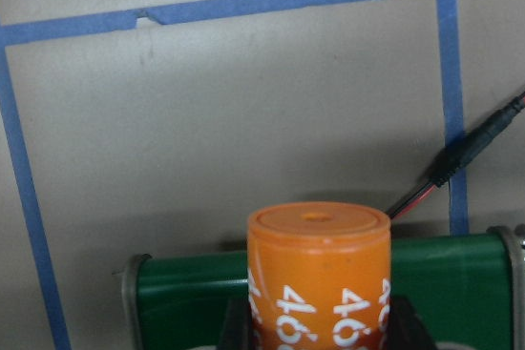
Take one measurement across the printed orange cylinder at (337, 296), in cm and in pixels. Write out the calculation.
Physical size ~ 4.4 cm
Edges: (249, 296), (388, 296)
Apparent size = 388 - 249 = 139 px
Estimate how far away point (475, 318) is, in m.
0.179
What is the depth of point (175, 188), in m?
0.249
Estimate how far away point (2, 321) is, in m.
0.269
